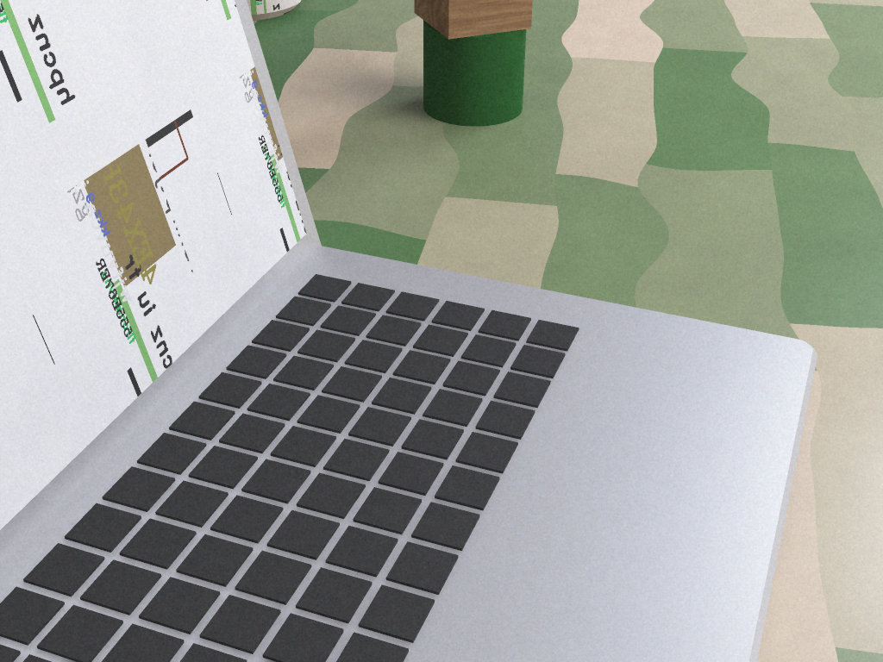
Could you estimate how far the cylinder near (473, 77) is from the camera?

0.627 metres

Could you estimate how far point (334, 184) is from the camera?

0.579 metres

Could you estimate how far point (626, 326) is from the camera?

0.447 metres

